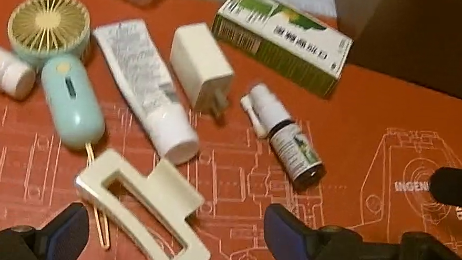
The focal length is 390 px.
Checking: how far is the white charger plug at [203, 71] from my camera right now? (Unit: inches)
Around 10.4 in.
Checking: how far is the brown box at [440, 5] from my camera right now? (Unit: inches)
Around 10.4 in.
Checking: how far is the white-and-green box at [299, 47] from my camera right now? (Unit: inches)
Around 12.1 in.
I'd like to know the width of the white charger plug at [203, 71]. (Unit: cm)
Something like 3.9 cm.
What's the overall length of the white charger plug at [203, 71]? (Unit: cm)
Maybe 6.8 cm.
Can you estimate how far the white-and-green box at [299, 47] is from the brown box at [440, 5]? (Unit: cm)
Somewhere around 13.1 cm.
